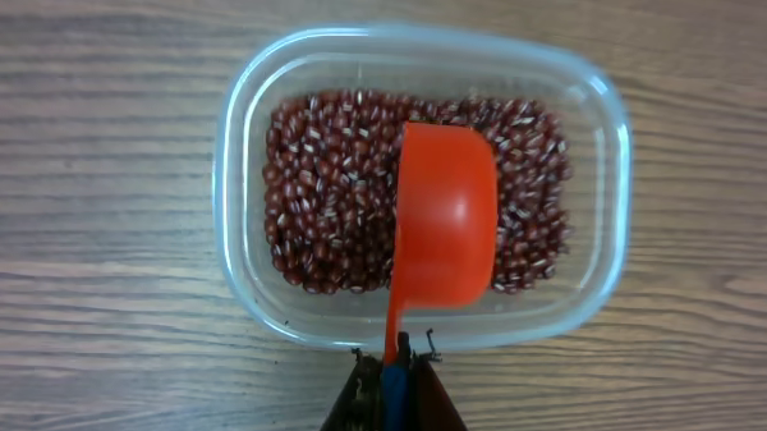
In the wrist camera image, what side-to-side and up-down translation aligns the tool tip with the bowl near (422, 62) in centimetres? right: 0.6 centimeters / up: 6.3 centimeters
For the fingertips to meet the scoop, what sideways, vertical and forward/back shift is required in centimetres? right: 0.9 centimeters / up: 1.7 centimeters / forward: 3.3 centimeters
Compute the distance along the gripper's forward axis from the finger tips to the bowl. Measure in centimetres. 9.6 centimeters
